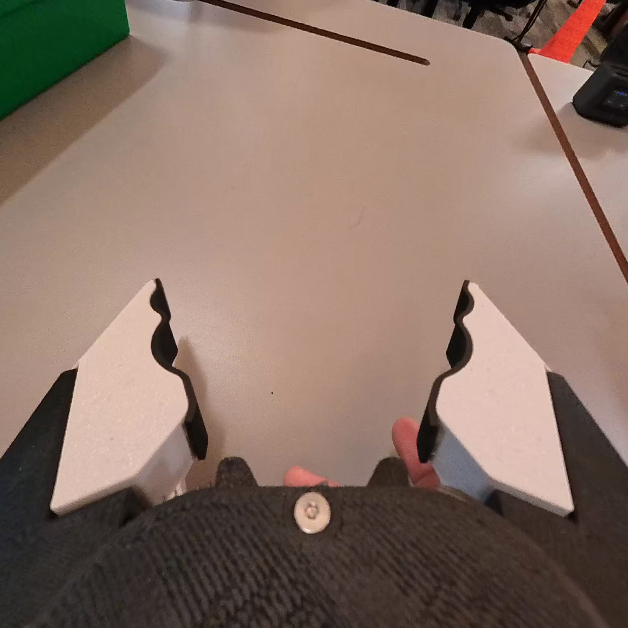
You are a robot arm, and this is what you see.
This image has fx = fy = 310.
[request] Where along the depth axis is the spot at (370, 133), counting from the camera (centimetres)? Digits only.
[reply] 29.1
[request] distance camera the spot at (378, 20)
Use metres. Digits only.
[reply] 0.427
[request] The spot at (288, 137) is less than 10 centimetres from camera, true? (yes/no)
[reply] no
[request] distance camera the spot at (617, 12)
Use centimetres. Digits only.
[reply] 290.3
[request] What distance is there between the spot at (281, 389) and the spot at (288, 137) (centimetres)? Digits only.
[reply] 22.1
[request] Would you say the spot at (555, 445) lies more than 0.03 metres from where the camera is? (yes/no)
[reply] yes
